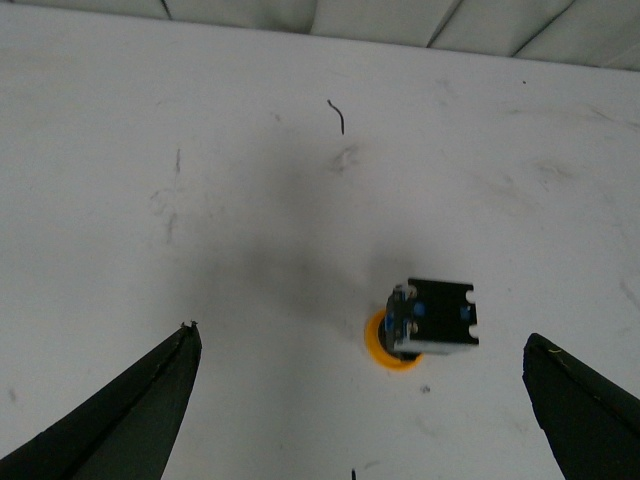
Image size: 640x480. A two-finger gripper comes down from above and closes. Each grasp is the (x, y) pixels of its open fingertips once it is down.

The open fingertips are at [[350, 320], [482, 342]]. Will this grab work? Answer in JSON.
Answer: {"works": true}

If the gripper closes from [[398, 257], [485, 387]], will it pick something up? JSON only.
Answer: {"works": true}

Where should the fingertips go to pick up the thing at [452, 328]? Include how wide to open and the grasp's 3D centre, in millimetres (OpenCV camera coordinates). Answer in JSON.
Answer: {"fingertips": [[412, 379], [422, 277]], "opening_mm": 54, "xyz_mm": [51, 42, 207]}

